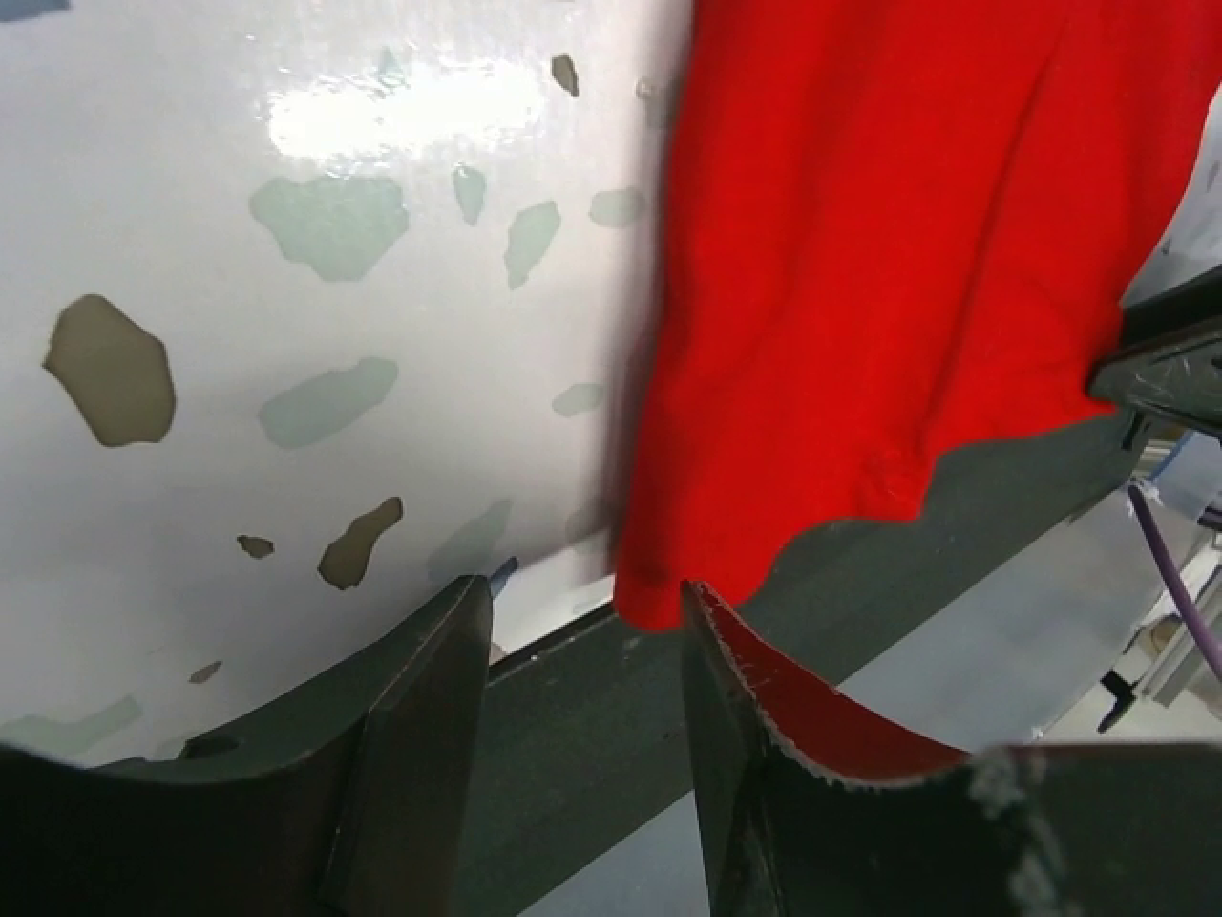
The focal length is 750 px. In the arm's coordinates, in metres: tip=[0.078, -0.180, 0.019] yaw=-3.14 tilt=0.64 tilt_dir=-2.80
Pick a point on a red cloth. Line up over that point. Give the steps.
Red cloth: pixel (923, 191)
Going straight down, the gripper lands at: (547, 549)
Error right in the image ~ 0.093 m
Error up in the image ~ 0.061 m
Image right, in the arm's axes = (cos(yaw), sin(yaw)) = (cos(-3.14), sin(-3.14)) = (-1.000, -0.002)
Image up, in the arm's axes = (-sin(yaw), cos(yaw)) = (0.002, -1.000)
Move = error right * image right + error up * image up = 0.093 * (-1.000, -0.002) + 0.061 * (0.002, -1.000) = (-0.093, -0.061) m
Goal = tip + move = (0.078, -0.180) + (-0.093, -0.061) = (-0.015, -0.241) m
Length of the move = sqrt((-0.093)**2 + (-0.061)**2) = 0.111 m
Lined up already (within 0.02 m)? 0.111 >= 0.02, so no
